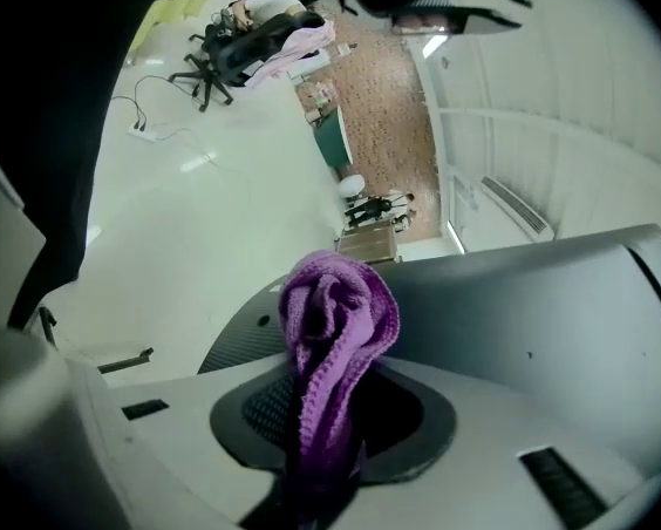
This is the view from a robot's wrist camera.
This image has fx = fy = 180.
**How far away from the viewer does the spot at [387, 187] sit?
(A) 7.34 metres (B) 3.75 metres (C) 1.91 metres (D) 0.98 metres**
B

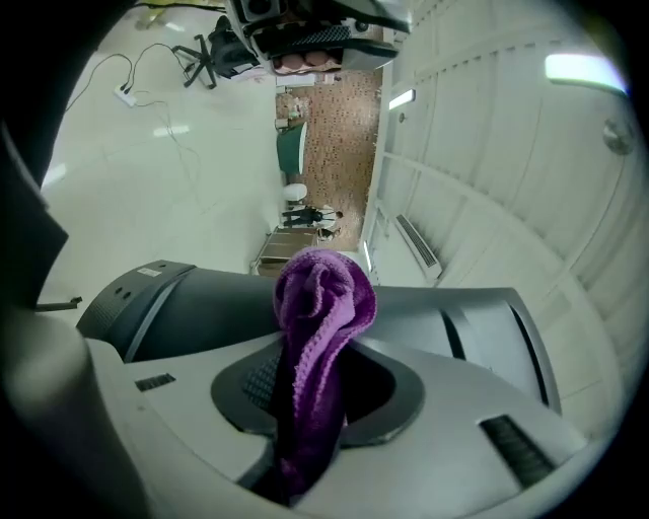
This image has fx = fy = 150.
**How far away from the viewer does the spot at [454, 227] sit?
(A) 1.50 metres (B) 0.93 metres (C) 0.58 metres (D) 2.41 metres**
A

